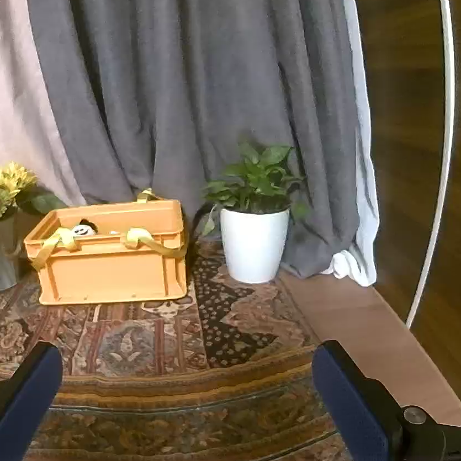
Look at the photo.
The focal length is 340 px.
Q1. Real dimensions only: which is smaller, the white pot @ x=253, y=240 or the orange bin @ x=133, y=258?
A1. The white pot.

Q2. To reach the white pot @ x=253, y=240, which way would the orange bin @ x=133, y=258 need to slide across the image, right or left?
A2. Right.

